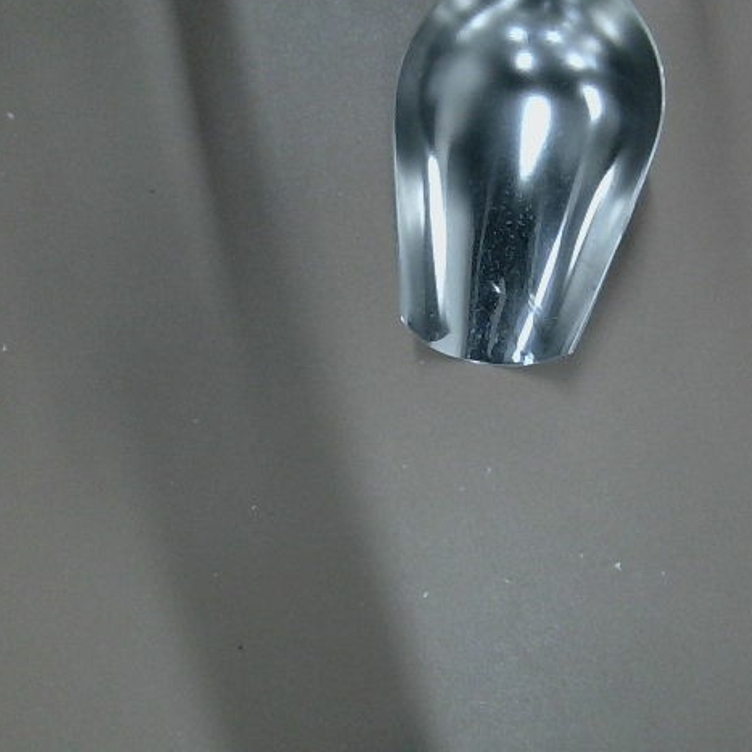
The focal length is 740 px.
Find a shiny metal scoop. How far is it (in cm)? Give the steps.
Location: (527, 128)
Endpoints: (396, 172), (646, 172)
Span in pixels = 646 - 396 = 250 px
Physical span ≈ 9.2 cm
Depth = focal length * physical span / span in pixels = 740 * 9.2 / 250 = 27.2 cm
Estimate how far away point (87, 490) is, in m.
0.31
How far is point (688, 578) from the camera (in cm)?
31.5
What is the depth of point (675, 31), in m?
0.30
